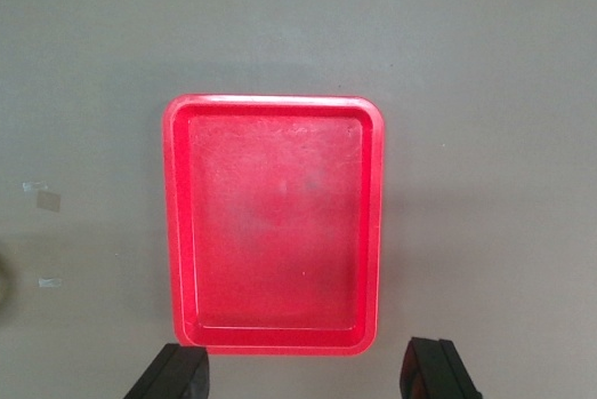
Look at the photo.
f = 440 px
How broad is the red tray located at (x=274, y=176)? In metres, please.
0.264

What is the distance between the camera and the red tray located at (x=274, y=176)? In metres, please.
0.566

